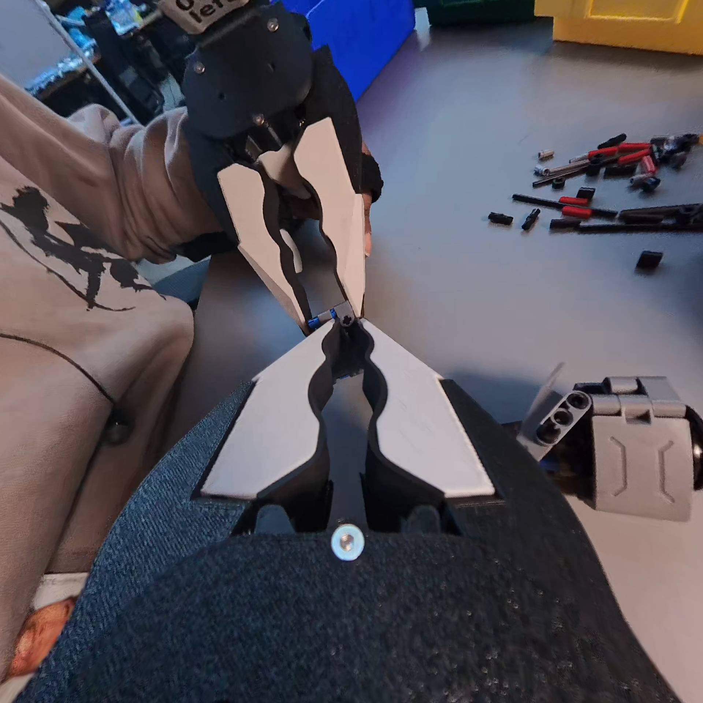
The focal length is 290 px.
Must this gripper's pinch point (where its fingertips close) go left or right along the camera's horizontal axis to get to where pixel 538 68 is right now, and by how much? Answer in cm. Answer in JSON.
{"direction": "right", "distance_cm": 18.5}

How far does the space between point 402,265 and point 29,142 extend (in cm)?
31.1

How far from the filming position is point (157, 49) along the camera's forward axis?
3.255 meters

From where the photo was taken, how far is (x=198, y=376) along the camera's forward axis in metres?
0.242

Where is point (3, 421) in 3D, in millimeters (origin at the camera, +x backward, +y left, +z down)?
(-141, 166, 34)

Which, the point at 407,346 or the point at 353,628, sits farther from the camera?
the point at 407,346

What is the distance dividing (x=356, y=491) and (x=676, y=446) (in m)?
0.125

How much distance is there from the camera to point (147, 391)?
0.212m

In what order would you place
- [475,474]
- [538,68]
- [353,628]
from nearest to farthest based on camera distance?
[353,628] → [475,474] → [538,68]

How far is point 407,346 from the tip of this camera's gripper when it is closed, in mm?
51

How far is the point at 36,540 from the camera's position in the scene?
0.456 ft

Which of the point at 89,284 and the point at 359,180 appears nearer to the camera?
the point at 359,180

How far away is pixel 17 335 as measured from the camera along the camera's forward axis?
6.20 inches

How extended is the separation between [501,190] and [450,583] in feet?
0.858

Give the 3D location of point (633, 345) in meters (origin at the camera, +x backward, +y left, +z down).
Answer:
(-0.143, -0.137, -0.003)

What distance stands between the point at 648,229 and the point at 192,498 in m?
0.252

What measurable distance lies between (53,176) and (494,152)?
37.8cm

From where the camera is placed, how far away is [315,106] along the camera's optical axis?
0.150 m

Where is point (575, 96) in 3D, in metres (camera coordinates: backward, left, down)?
(-0.251, -0.191, -0.218)

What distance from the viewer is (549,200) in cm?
20.1

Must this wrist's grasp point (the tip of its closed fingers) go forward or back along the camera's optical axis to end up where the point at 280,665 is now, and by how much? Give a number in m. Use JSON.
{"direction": "back", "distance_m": 0.114}

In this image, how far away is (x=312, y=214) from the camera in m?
0.217

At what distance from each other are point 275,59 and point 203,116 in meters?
0.047

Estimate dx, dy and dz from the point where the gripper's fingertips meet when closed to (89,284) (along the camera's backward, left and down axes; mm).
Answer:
(-56, 186, -33)

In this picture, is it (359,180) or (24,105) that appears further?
(24,105)

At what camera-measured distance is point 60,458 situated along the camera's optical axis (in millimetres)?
152

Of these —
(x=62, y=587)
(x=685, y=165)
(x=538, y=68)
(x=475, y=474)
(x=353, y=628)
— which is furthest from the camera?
(x=538, y=68)
